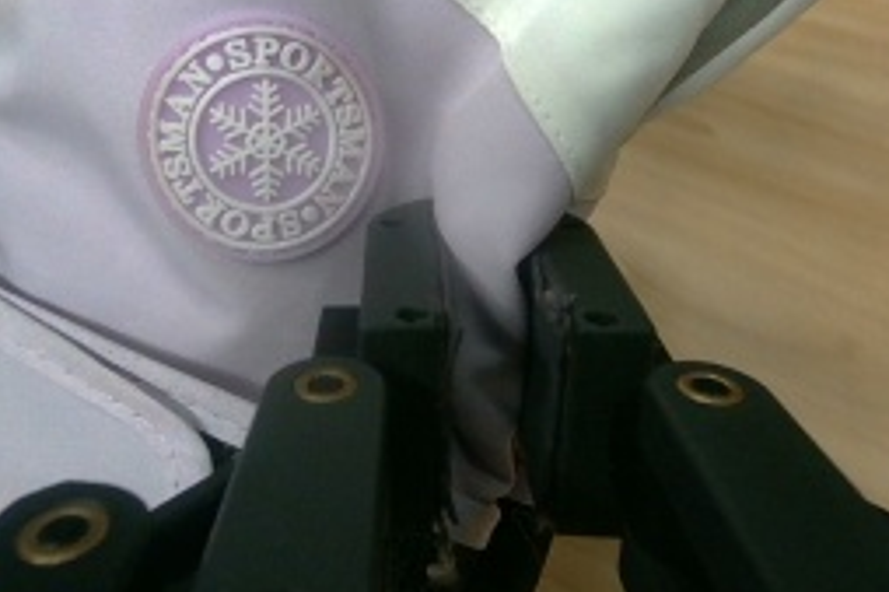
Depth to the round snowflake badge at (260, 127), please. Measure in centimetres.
9.3 cm
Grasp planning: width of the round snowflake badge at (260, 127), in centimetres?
2.9 cm
